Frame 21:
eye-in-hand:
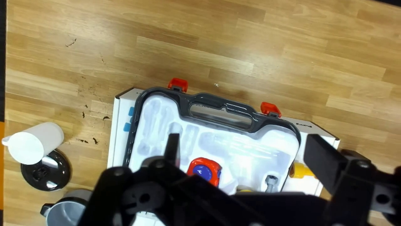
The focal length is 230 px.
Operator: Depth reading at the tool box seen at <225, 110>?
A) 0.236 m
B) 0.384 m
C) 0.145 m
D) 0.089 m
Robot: B) 0.384 m
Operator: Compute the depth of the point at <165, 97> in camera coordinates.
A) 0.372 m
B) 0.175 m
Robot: A) 0.372 m
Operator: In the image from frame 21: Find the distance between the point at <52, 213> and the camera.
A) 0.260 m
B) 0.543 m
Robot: B) 0.543 m
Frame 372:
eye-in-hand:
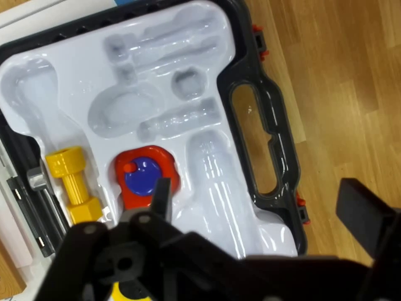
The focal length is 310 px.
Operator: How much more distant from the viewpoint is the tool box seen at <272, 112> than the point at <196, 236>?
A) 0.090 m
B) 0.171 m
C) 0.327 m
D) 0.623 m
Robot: B) 0.171 m
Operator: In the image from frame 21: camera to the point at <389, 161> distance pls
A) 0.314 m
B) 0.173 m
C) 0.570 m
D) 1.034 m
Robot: C) 0.570 m
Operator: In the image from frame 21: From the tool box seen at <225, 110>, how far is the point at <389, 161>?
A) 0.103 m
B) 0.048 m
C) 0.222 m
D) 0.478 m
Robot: D) 0.478 m
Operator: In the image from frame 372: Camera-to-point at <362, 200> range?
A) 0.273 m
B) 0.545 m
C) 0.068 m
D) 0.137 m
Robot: D) 0.137 m
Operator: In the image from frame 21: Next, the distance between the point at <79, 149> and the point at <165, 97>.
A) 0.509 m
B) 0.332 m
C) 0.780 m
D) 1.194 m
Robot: B) 0.332 m
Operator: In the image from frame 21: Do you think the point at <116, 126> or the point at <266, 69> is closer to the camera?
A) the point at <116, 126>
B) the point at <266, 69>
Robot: A) the point at <116, 126>
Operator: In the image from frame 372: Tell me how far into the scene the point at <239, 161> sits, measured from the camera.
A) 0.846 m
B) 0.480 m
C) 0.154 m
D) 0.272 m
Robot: D) 0.272 m
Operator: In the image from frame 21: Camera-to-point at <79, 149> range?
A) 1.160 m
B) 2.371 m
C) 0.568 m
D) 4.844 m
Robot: C) 0.568 m
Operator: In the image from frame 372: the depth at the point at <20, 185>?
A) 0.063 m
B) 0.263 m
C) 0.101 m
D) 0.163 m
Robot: B) 0.263 m
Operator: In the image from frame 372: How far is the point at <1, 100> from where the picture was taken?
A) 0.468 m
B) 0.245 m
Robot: B) 0.245 m
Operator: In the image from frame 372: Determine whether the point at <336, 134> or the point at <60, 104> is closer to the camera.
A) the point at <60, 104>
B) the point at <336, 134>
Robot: A) the point at <60, 104>
